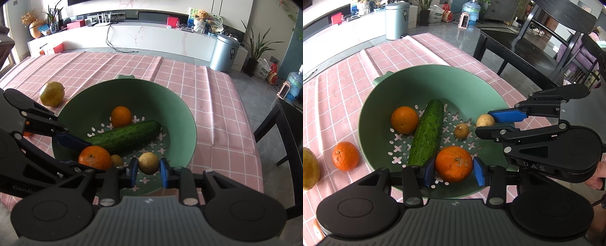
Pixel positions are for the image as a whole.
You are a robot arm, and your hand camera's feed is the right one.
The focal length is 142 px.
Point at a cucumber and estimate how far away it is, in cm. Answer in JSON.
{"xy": [428, 134], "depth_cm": 19.1}
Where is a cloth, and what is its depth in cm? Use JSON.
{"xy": [337, 126], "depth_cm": 20.2}
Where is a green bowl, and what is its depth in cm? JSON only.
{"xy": [382, 106], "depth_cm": 18.4}
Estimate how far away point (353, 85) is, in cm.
26.0
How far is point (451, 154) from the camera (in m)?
0.14
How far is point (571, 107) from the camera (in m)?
0.10
